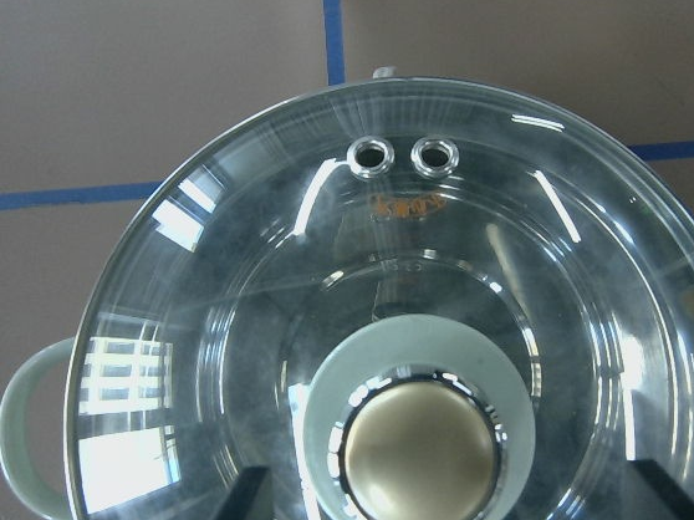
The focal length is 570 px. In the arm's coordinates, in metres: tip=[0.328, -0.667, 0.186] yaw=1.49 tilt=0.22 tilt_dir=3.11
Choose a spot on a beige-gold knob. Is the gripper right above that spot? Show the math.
Beige-gold knob: at (419, 454)
Where the gripper would land: (444, 474)
Error right in the image ≈ -0.007 m
Error up in the image ≈ 0.010 m
Image right, in the arm's axes = (cos(yaw), sin(yaw)) = (cos(1.49), sin(1.49)) = (0.081, 0.997)
Image up, in the arm's axes = (-sin(yaw), cos(yaw)) = (-0.997, 0.081)
Move = error right × image right + error up × image up = -0.007 × (0.081, 0.997) + 0.010 × (-0.997, 0.081) = (-0.011, -0.006) m
Goal = tip + move = (0.328, -0.667) + (-0.011, -0.006) = (0.317, -0.673) m
Length of the move = √((-0.011)² + (-0.006)²) = 0.013 m
Lined up (within 0.02 m)? 0.013 < 0.02, so yes
